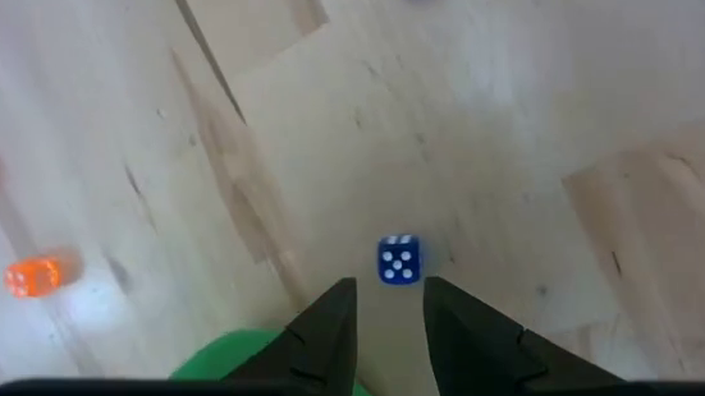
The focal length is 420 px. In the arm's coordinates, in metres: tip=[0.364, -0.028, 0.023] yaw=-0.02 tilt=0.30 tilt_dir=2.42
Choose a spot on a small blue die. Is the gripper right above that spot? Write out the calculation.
Small blue die: at (399, 248)
Going straight down, the gripper lands at: (406, 261)
Error right in the picture: about -0.002 m
Error up in the picture: about 0.004 m
Picture right, in the arm's axes = (cos(yaw), sin(yaw)) = (cos(-0.02), sin(-0.02)) = (1.000, -0.020)
Picture up, in the arm's axes = (-sin(yaw), cos(yaw)) = (0.020, 1.000)
Move = error right * picture right + error up * picture up = -0.002 * (1.000, -0.020) + 0.004 * (0.020, 1.000) = (-0.002, 0.004) m
Goal = tip + move = (0.364, -0.028) + (-0.002, 0.004) = (0.362, -0.024) m
Length of the move = sqrt((-0.002)^2 + 0.004^2) = 0.004 m
Lined up (within 0.02 m)? 0.004 < 0.02, so yes
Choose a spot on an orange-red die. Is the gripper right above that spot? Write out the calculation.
Orange-red die: at (33, 275)
Going straight down, the gripper lands at: (406, 261)
Error right in the picture: about -0.159 m
Error up in the picture: about -0.014 m
Picture right, in the arm's axes = (cos(yaw), sin(yaw)) = (cos(-0.02), sin(-0.02)) = (1.000, -0.020)
Picture up, in the arm's axes = (-sin(yaw), cos(yaw)) = (0.020, 1.000)
Move = error right * picture right + error up * picture up = -0.159 * (1.000, -0.020) + (-0.014) * (0.020, 1.000) = (-0.159, -0.011) m
Goal = tip + move = (0.364, -0.028) + (-0.159, -0.011) = (0.205, -0.039) m
Length of the move = sqrt((-0.159)^2 + (-0.011)^2) = 0.159 m
Lined up (within 0.02 m)? 0.159 >= 0.02, so no
